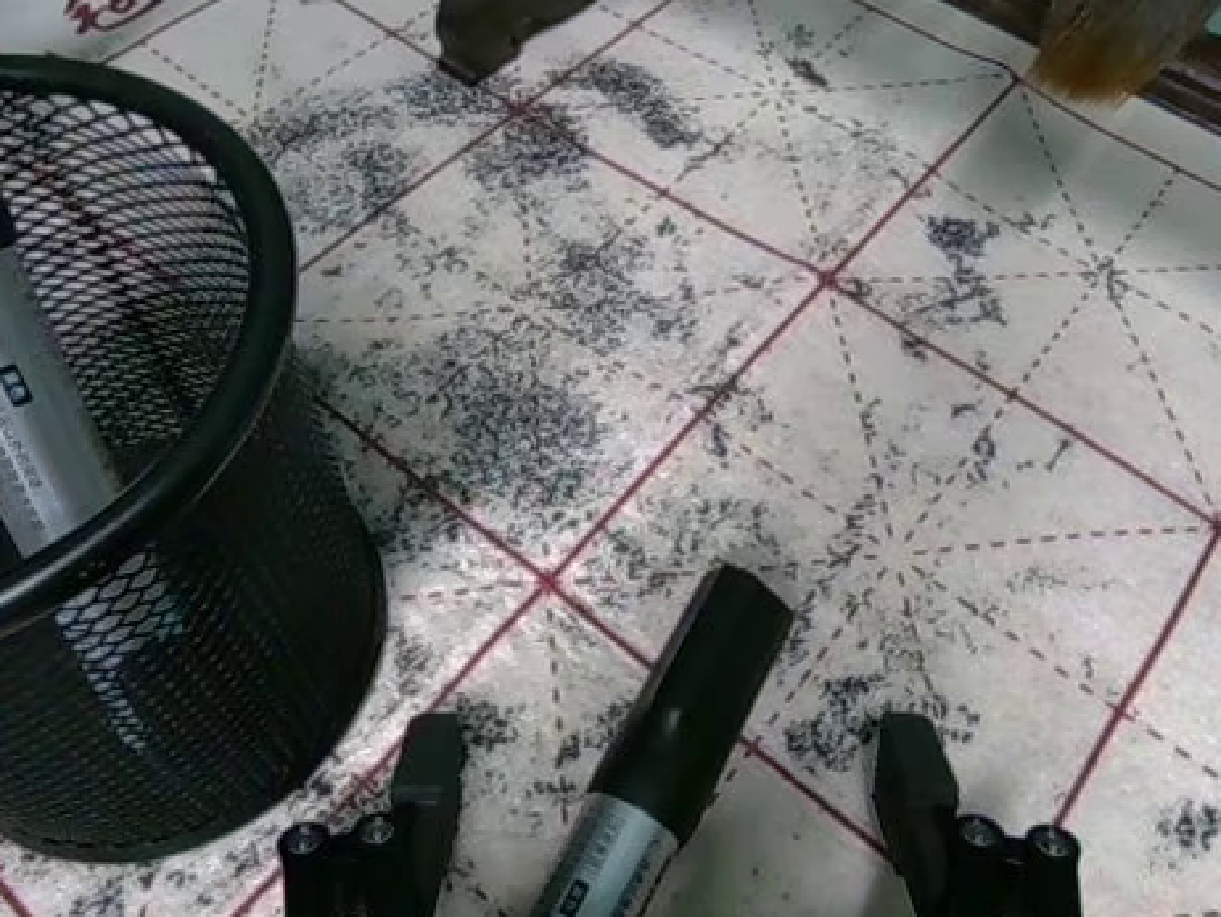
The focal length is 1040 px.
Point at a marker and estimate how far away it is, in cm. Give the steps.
Location: (659, 772)
Opposite edges: (602, 764), (701, 813)
Span in pixels = √((701 - 602)² + (813 - 764)²) = 110 px
Real span ≈ 1.8 cm
Distance from the camera = focal length · real span / span in pixels = 1040 · 1.8 / 110 = 17.0 cm
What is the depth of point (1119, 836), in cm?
18.2
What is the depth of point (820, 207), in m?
0.26
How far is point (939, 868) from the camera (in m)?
0.14
